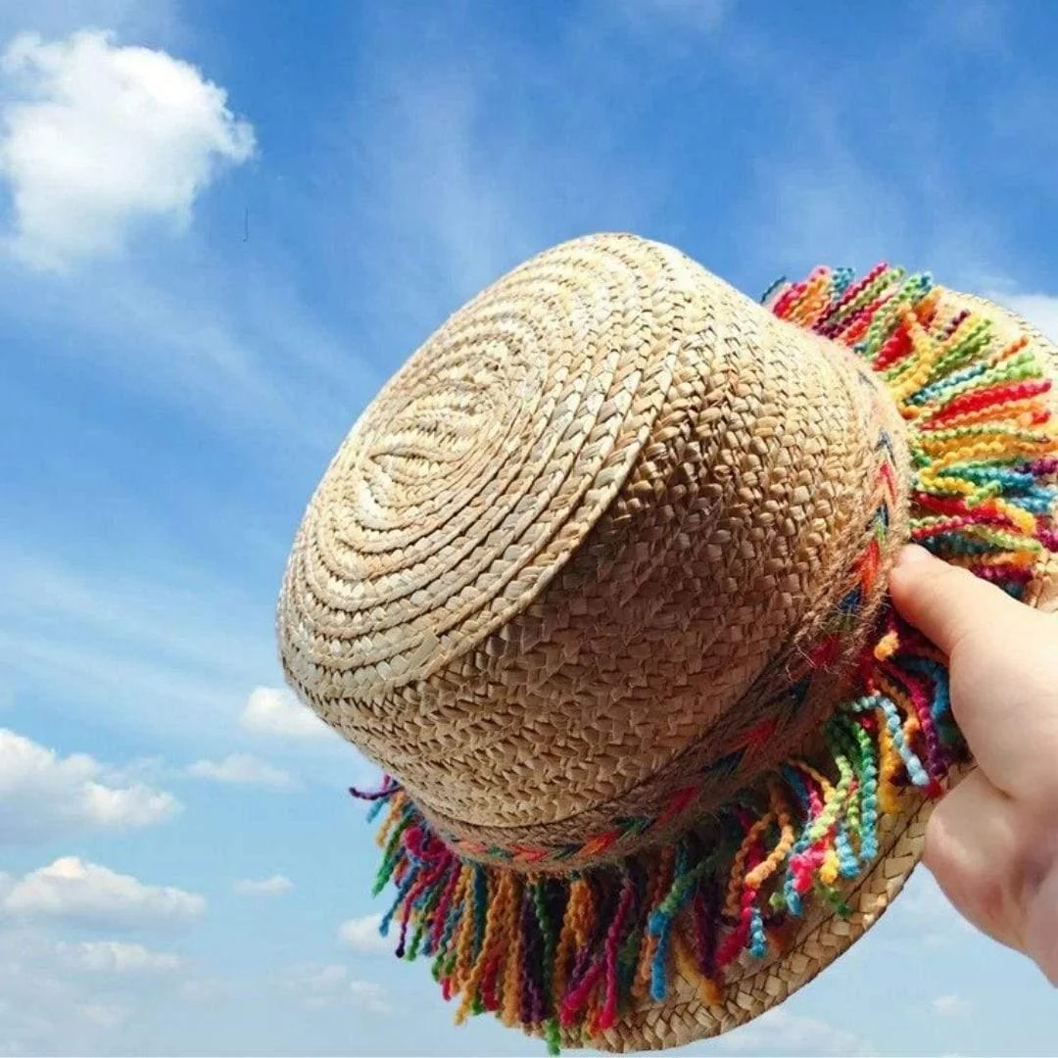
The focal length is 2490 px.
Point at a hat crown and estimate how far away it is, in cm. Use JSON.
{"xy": [584, 541], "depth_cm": 68.2}
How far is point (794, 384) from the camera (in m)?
0.718
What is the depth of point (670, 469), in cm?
68.3
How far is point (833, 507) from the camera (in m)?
0.722
